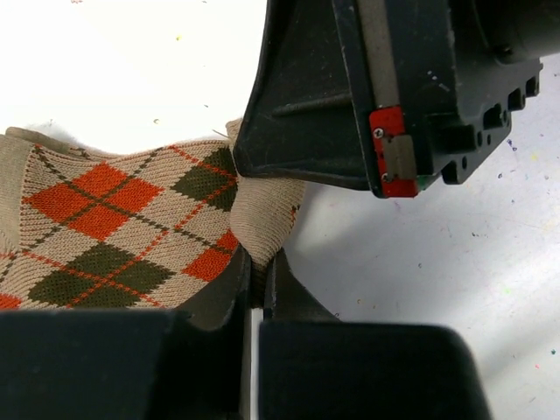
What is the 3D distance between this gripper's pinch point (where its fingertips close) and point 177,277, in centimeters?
4.2

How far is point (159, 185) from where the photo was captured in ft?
0.513

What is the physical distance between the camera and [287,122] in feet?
0.389

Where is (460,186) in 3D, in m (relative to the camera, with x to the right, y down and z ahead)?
(0.086, -0.012, 0.160)

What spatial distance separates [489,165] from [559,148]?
3.4cm

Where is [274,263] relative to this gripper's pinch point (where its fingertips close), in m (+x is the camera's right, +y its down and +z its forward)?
(0.004, 0.000, -0.032)

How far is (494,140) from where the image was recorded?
0.284 ft

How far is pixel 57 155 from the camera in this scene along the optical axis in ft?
0.512

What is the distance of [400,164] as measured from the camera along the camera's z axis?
0.071 m

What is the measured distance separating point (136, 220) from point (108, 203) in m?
0.016

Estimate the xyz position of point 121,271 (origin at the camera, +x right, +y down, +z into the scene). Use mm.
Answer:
(-71, 27, 153)

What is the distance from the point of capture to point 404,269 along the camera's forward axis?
0.520ft

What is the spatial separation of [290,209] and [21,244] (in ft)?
0.399

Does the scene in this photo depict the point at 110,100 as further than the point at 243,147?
Yes

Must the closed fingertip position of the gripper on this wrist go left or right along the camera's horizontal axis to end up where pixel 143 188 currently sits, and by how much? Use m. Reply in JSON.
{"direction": "left", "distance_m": 0.056}

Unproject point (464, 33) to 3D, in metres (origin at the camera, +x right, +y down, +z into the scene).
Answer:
(0.032, -0.031, 0.059)

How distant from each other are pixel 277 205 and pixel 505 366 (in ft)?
0.420

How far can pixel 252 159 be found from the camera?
0.141 m

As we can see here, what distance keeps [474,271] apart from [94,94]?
0.660 ft

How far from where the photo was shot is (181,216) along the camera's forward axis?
15.5 cm

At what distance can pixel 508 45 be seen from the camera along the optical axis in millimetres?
67

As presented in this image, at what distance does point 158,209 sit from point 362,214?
0.094 metres

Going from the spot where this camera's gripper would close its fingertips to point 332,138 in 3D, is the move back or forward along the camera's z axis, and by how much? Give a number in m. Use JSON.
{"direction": "back", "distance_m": 0.044}
